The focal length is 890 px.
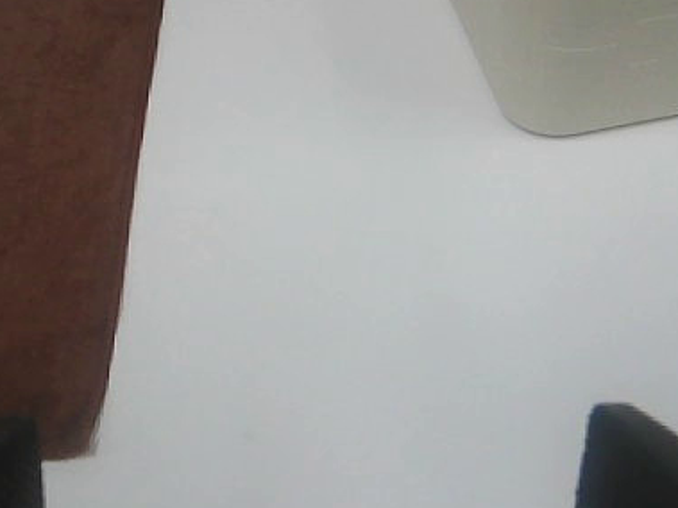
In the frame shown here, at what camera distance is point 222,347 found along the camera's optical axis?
1.317 feet

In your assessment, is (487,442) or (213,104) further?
(213,104)

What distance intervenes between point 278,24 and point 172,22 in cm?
6.5

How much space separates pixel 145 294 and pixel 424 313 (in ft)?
0.431

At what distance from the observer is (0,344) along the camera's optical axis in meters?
0.399

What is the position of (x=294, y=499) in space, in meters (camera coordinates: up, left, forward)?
(-0.098, 0.018, 0.358)

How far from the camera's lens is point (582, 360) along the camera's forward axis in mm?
393

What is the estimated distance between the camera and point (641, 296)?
41.2cm

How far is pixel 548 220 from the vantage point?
17.32 inches

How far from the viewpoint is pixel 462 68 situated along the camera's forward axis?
1.673ft

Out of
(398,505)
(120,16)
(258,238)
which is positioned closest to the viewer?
(398,505)

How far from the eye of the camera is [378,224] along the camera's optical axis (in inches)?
17.43

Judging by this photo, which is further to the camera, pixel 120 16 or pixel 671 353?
pixel 120 16

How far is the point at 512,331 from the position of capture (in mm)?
403

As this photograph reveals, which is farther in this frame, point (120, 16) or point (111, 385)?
point (120, 16)

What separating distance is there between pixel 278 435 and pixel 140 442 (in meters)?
0.058

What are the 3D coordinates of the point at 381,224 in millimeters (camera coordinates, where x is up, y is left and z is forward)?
(15, -21, 443)

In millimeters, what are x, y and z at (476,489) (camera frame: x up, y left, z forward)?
(-93, -54, 359)

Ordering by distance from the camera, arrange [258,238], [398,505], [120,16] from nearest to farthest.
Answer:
1. [398,505]
2. [258,238]
3. [120,16]

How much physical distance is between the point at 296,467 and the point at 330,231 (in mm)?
124

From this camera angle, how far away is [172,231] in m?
0.443

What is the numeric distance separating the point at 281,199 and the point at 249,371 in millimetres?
100

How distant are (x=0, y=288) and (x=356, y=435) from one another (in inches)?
7.15
